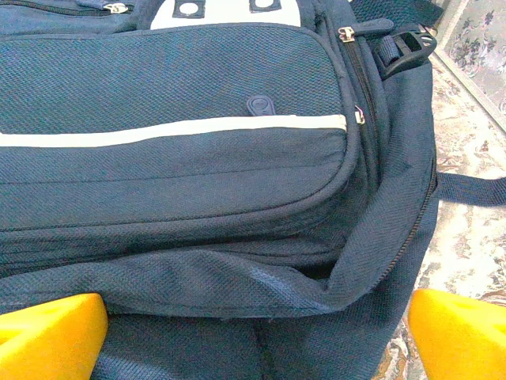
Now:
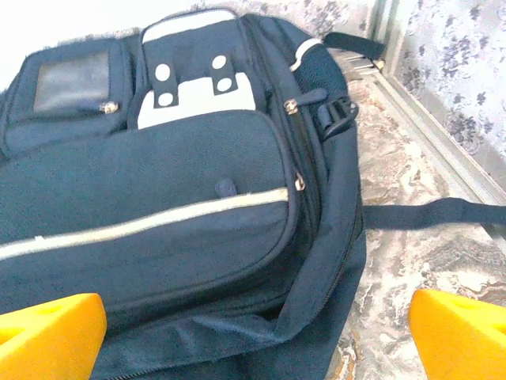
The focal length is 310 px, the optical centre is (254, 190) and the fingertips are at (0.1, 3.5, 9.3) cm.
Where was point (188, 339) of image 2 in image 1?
[192, 282]
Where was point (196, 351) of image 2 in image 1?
[202, 301]
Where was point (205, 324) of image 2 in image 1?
[221, 267]
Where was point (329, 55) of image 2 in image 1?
out of view
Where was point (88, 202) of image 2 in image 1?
[74, 103]
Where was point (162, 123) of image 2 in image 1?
[182, 26]
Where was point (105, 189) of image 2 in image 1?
[98, 91]
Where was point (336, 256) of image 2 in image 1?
[414, 204]
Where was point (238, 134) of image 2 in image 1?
[280, 50]
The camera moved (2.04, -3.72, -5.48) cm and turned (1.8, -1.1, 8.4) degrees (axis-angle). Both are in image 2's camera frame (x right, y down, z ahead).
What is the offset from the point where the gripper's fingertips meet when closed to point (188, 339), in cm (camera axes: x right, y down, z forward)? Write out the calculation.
Match in image 1: (192, 282)
Lens distortion: small
Without the rotation = (192, 282) rotated by (-1.8, 1.1, -8.4) degrees = (212, 300)
Disparity in y = 300 − 339 = -39 px
Pixels from centre = 300 − 190 = 110 px
Depth = (focal length × move down − pixels from centre × move ahead) ÷ disparity = (310 × (-3.72) − 110 × (-5.48)) ÷ (-39) = (-1153.2 − (-602.8)) ÷ (-39) = -550.4 ÷ (-39) = 14.1 cm
Right of the camera = (x − centre x) × depth ÷ focal length = (188 − 254) × 14.1 ÷ 310 = -3.0 cm
Down from the camera = (y − centre y) × depth ÷ focal length = (339 − 190) × 14.1 ÷ 310 = 6.8 cm
Offset = (right, down, depth) − fingertips = (-3.0, 6.8, 14.1) − (0.1, 3.5, 9.3) = (-3.1, 3.3, 4.8) cm
If I closed now, would that point be between the fingertips? no
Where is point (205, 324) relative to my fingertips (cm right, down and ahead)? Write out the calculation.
Match in image 1: (221, 267)
Lens distortion: small
Without the rotation = (221, 267) rotated by (-1.8, 1.1, -8.4) degrees = (239, 281)
Disparity in y = 281 − 324 = -43 px
Pixels from centre = 281 − 190 = 91 px
Depth = (focal length × move down − pixels from centre × move ahead) ÷ disparity = (310 × (-3.72) − 91 × (-5.48)) ÷ (-43) = (-1153.2 − (-498.68)) ÷ (-43) = -654.52 ÷ (-43) = 15.2 cm
Right of the camera = (x − centre x) × depth ÷ focal length = (205 − 254) × 15.2 ÷ 310 = -2.4 cm
Down from the camera = (y − centre y) × depth ÷ focal length = (324 − 190) × 15.2 ÷ 310 = 6.6 cm
Offset = (right, down, depth) − fingertips = (-2.4, 6.6, 15.2) − (0.1, 3.5, 9.3) = (-2.5, 3.1, 5.9) cm
If I closed now, would that point be between the fingertips? no
